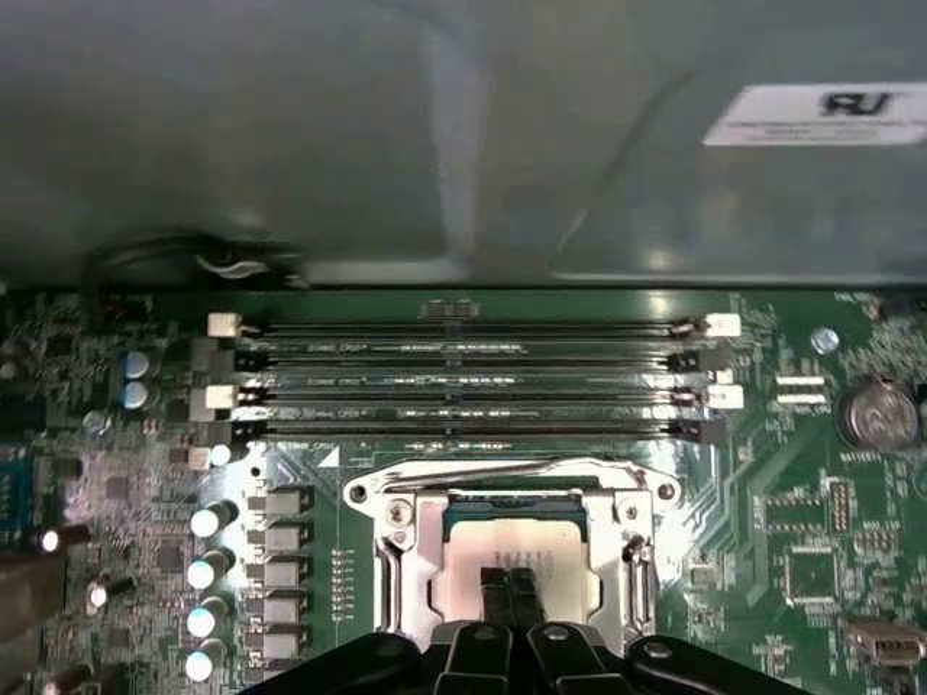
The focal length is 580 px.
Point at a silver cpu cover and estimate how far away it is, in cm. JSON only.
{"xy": [590, 553], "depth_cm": 16.7}
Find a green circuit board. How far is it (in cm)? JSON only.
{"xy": [790, 542], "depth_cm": 17.6}
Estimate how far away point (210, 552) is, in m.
0.172
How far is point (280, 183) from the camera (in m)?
0.108
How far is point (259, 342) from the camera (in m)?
0.175
